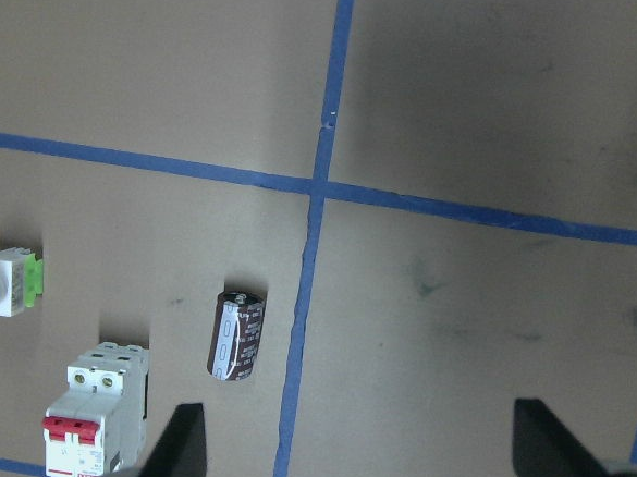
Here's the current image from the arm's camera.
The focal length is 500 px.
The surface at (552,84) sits 31 cm from the camera.
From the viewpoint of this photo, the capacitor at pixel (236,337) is 32 cm away.
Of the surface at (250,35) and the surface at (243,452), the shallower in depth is the surface at (250,35).
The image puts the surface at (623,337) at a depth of 33 cm.
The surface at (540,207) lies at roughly 32 cm from the camera.
